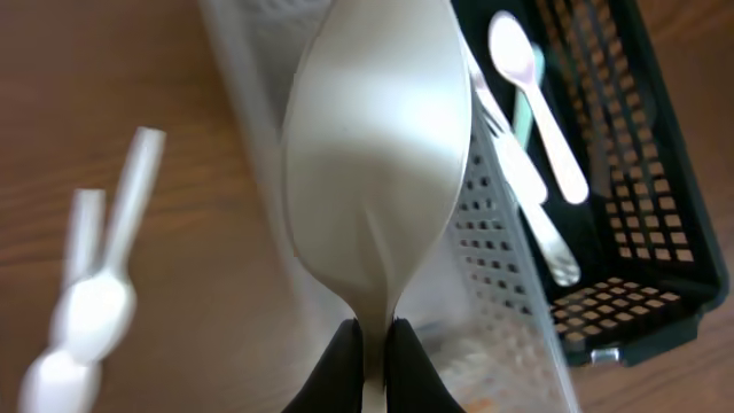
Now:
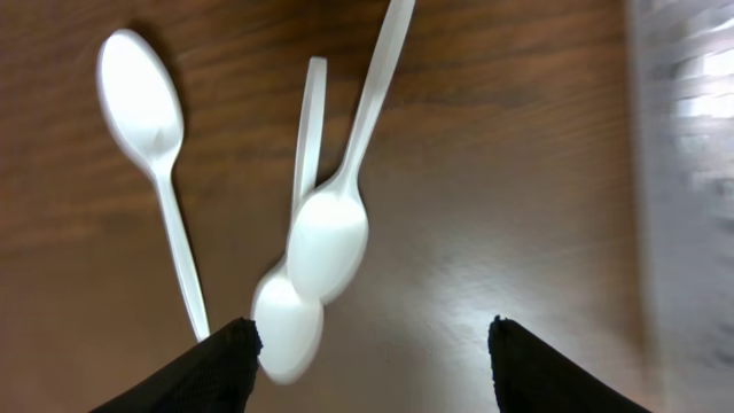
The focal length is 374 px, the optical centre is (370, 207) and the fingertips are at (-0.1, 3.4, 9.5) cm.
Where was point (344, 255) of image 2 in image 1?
[113, 321]
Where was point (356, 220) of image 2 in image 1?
[122, 293]
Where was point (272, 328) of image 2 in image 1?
[52, 397]
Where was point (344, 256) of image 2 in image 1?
[113, 321]
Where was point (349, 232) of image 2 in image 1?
[116, 304]
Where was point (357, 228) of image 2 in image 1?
[123, 300]
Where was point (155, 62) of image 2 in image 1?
out of view
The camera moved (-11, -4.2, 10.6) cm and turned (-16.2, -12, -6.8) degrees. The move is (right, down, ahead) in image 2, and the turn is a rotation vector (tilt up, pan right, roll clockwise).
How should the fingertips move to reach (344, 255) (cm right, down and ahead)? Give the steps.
Same point in image 1: (113, 321)
Lens distortion: small
With the camera's turn undone = (113, 321) rotated by (16.2, 12, 6.8) degrees = (217, 183)
Disparity in x = 217 − 344 = -127 px
Pixels from centre = 217 − 370 = -153 px
Depth = (focal length × move right − pixels from centre × move ahead) / disparity = (374 × (-11) − (-153) × 10.6) / (-127) = (-4114 − (-1621.8)) / (-127) = -2492.2 / (-127) = 19.6 cm
Right of the camera = (x − centre x) × depth / focal length = (344 − 370) × 19.6 / 374 = -1.4 cm
Down from the camera = (y − centre y) × depth / focal length = (255 − 207) × 19.6 / 374 = 2.5 cm
From the fingertips = (right, down, depth) − fingertips = (-1.4, 2.5, 19.6) − (-0.1, 3.4, 9.5) = (-1.3, -0.9, 10.1) cm
Would closing now pinch that exact spot? no
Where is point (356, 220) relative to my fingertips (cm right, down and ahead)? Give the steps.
Same point in image 1: (122, 293)
Lens distortion: small
With the camera's turn undone = (122, 293) rotated by (16.2, 12, 6.8) degrees = (223, 160)
Disparity in x = 223 − 356 = -133 px
Pixels from centre = 223 − 370 = -147 px
Depth = (focal length × move right − pixels from centre × move ahead) / disparity = (374 × (-11) − (-147) × 10.6) / (-133) = (-4114 − (-1558.2)) / (-133) = -2555.8 / (-133) = 19.2 cm
Right of the camera = (x − centre x) × depth / focal length = (356 − 370) × 19.2 / 374 = -0.7 cm
Down from the camera = (y − centre y) × depth / focal length = (220 − 207) × 19.2 / 374 = 0.7 cm
From the fingertips = (right, down, depth) − fingertips = (-0.7, 0.7, 19.2) − (-0.1, 3.4, 9.5) = (-0.6, -2.7, 9.7) cm
Would closing now pinch that exact spot? no
